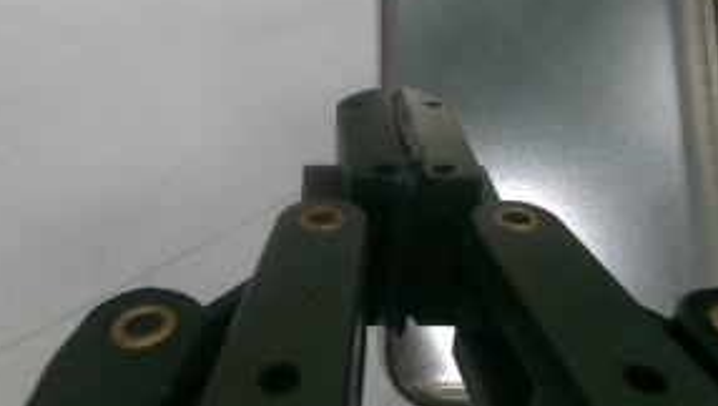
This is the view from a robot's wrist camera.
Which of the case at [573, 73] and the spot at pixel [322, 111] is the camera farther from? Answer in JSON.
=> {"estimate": "spot at pixel [322, 111]"}
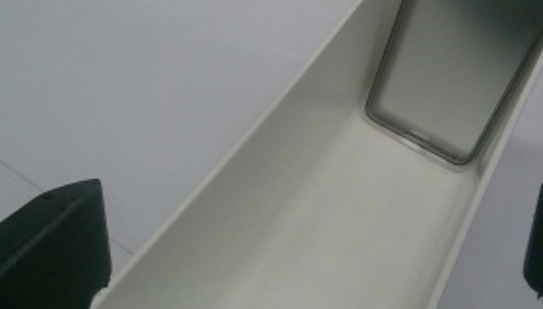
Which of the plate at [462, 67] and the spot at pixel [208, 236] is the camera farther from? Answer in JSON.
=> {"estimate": "plate at [462, 67]"}
